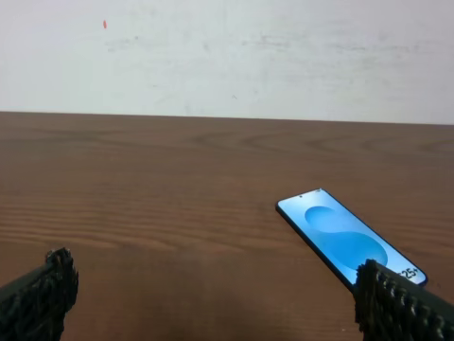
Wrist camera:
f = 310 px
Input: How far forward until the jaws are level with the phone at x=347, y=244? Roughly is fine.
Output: about 0.18 meters
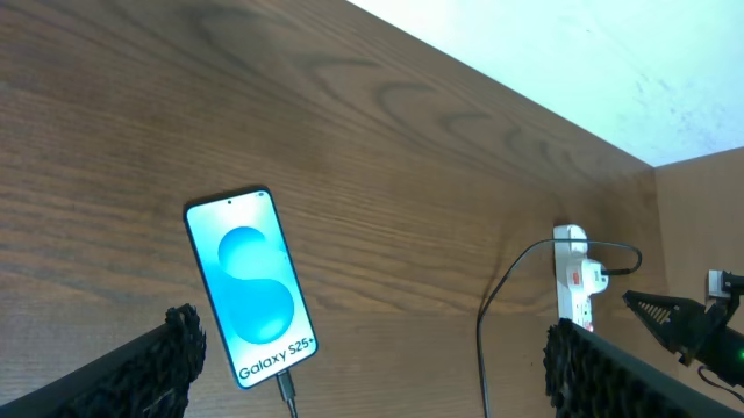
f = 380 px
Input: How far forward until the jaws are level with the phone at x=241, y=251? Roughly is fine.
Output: about 0.20 meters
